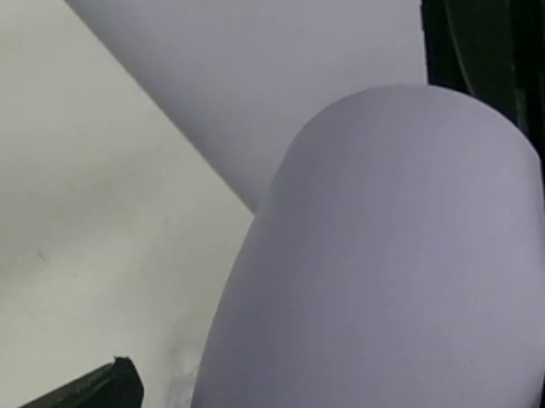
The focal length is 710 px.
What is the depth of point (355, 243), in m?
0.13
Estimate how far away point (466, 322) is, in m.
0.12
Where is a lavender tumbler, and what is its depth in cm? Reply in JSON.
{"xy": [364, 405], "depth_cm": 11.2}
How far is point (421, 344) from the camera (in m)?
0.12
